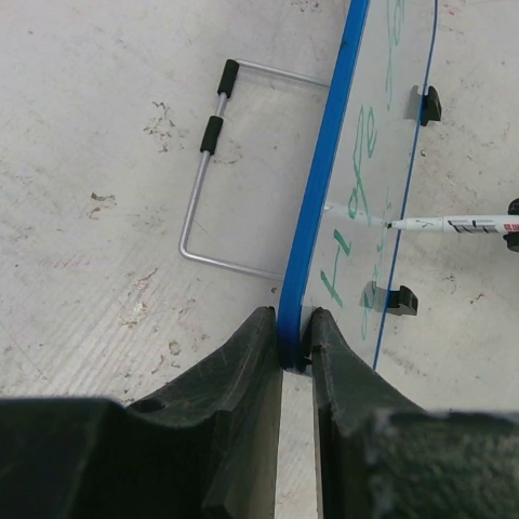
Would the gripper need to travel left to come in line with the marker at <489, 224>, which stays still? (Y/N)
Answer: N
relative to the board at <355, 161>, is the marker at <489, 224> left or right in the picture?
Answer: right
From where the camera sits, is the marker at <489, 224> closer or farther than the board at <355, 161>?
Answer: farther
